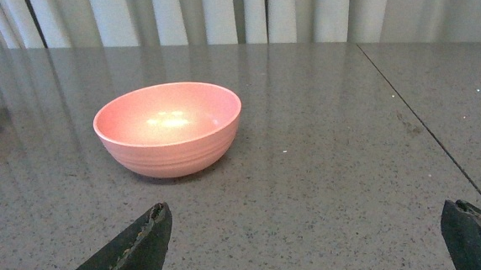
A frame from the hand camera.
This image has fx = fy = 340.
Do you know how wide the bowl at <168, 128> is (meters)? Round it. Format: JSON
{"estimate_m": 0.12}
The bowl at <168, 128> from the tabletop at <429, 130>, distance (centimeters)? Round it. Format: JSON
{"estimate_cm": 30}
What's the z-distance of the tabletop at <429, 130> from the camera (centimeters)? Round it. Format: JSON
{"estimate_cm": 39}
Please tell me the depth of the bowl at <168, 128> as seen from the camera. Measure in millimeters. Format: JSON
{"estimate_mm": 379}
